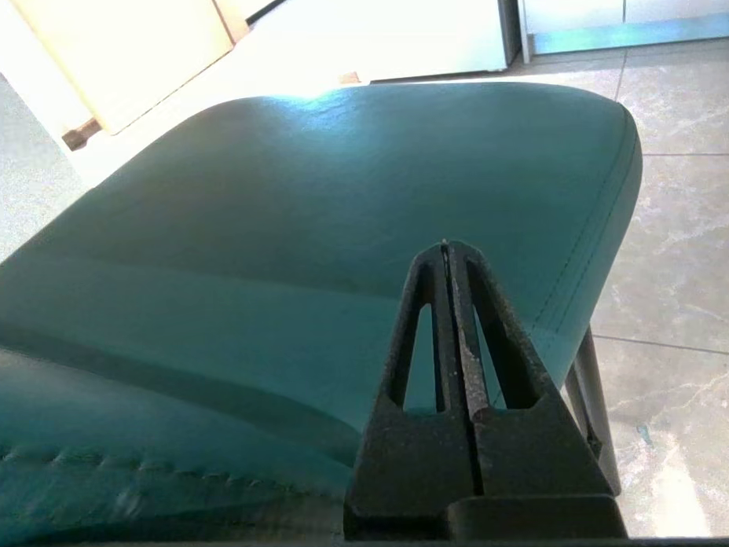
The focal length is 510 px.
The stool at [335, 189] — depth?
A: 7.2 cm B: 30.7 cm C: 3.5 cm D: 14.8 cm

B

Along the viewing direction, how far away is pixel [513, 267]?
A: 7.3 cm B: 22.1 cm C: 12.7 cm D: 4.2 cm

B

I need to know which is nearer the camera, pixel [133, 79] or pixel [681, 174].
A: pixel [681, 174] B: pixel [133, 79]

A

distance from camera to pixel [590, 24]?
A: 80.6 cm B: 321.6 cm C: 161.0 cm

C

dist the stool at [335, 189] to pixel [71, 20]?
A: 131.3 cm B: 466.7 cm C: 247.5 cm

C

